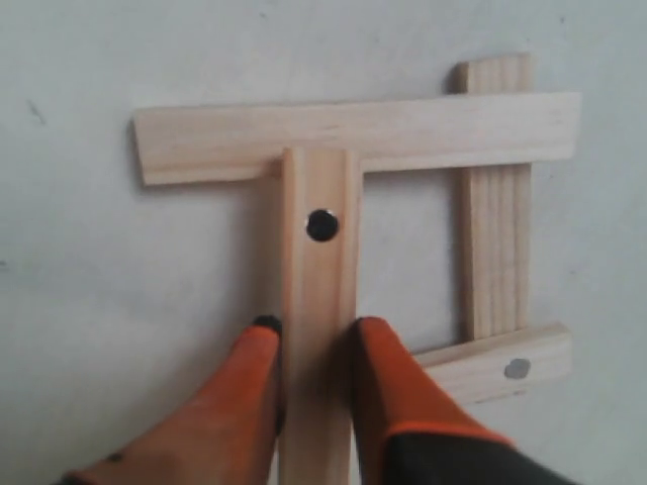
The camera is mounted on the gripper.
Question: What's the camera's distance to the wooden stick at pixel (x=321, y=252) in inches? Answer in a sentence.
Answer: Looking through the camera, the wooden stick at pixel (x=321, y=252) is about 4.2 inches away.

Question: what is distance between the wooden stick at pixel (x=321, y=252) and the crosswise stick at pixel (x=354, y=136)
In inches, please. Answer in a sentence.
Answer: Measured in 3D, the distance from the wooden stick at pixel (x=321, y=252) to the crosswise stick at pixel (x=354, y=136) is 1.2 inches.

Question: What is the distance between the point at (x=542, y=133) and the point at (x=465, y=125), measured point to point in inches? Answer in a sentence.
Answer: Measured in 3D, the distance from the point at (x=542, y=133) to the point at (x=465, y=125) is 0.8 inches.

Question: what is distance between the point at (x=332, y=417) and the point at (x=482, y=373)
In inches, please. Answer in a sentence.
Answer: Measured in 3D, the distance from the point at (x=332, y=417) to the point at (x=482, y=373) is 2.4 inches.

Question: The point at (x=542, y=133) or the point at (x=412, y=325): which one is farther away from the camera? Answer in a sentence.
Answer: Seen from the camera, of the point at (x=542, y=133) and the point at (x=412, y=325) the further one is the point at (x=412, y=325).

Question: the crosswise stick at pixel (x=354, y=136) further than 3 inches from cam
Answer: yes

